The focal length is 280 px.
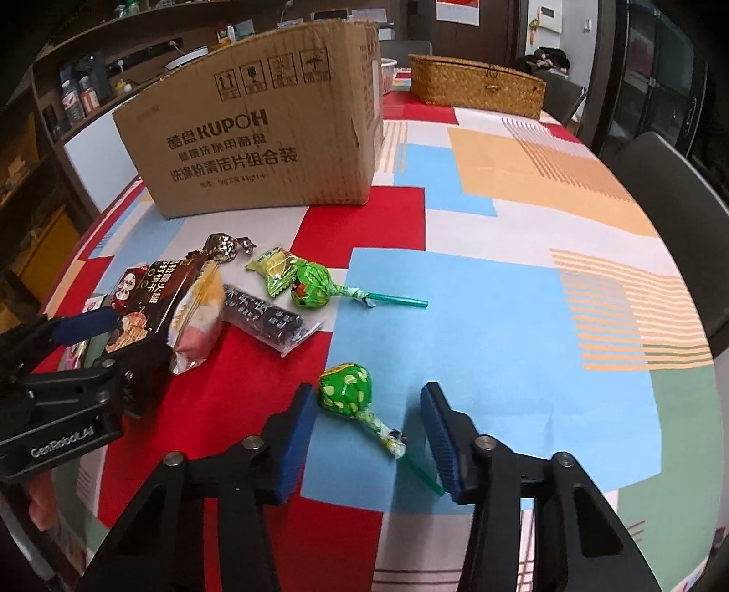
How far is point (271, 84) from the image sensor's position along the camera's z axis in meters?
0.124

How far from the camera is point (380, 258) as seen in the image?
180 millimetres

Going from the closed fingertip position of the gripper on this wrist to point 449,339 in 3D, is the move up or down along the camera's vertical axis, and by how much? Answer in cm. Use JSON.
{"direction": "up", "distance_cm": 2.3}

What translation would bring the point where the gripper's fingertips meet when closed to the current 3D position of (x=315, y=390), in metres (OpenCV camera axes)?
(-0.027, 0.001, 0.005)

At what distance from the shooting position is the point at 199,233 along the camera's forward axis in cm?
21.6

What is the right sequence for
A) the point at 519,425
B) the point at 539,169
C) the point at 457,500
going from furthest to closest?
1. the point at 539,169
2. the point at 519,425
3. the point at 457,500

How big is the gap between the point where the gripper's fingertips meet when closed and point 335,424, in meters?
0.023

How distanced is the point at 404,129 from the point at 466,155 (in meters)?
0.102

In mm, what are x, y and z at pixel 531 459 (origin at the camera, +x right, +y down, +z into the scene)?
(51, 46, 70)

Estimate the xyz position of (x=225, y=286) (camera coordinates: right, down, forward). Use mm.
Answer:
(-94, -18, 166)

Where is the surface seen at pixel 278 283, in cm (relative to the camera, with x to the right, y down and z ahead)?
(-5.5, -1.9, 16.5)

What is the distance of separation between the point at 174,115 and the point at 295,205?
135 mm

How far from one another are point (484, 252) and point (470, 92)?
40.7 cm

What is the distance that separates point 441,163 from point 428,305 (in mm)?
179

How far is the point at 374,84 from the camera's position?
6.99 inches

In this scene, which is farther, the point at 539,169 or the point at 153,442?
the point at 539,169

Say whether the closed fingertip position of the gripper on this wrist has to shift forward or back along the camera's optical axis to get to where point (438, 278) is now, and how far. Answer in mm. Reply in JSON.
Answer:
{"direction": "forward", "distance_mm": 38}

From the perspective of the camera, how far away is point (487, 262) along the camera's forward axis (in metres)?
0.173

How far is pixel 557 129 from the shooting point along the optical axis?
1.152 ft

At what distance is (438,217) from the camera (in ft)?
0.656

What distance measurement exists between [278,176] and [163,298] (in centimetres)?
12.4

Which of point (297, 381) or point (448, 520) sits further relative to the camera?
point (297, 381)

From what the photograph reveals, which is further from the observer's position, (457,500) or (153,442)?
(153,442)

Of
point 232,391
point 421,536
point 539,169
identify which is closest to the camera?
point 421,536

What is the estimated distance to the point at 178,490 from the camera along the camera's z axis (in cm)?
5.1

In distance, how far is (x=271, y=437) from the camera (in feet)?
0.262

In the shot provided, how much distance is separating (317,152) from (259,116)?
5.1cm
